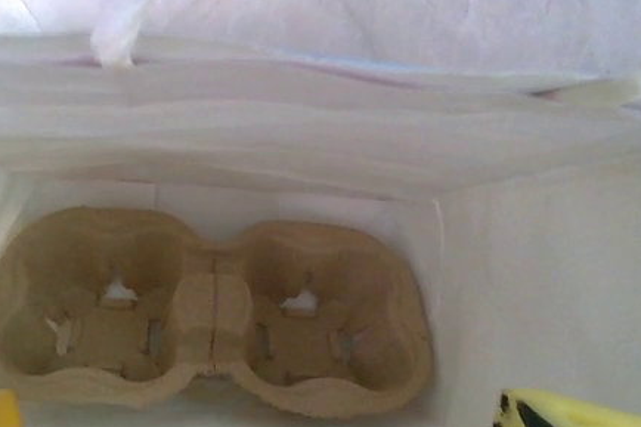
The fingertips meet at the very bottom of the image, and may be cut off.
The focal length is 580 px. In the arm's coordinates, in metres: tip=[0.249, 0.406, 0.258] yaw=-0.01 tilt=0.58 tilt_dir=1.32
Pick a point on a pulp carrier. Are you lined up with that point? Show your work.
Pulp carrier: at (204, 316)
Where the gripper would land: (195, 315)
Error right in the image ≈ 0.004 m
Error up in the image ≈ -0.001 m
Image right, in the arm's axes = (cos(yaw), sin(yaw)) = (cos(-0.01), sin(-0.01)) = (1.000, -0.010)
Image up, in the arm's axes = (-sin(yaw), cos(yaw)) = (0.010, 1.000)
Move = error right × image right + error up × image up = 0.004 × (1.000, -0.010) + (-0.001) × (0.010, 1.000) = (0.004, -0.001) m
Target = tip + move = (0.249, 0.406) + (0.004, -0.001) = (0.253, 0.405) m
Length of the move = √(0.004² + (-0.001)²) = 0.004 m
Lined up (within 0.02 m)? 0.004 < 0.02, so yes
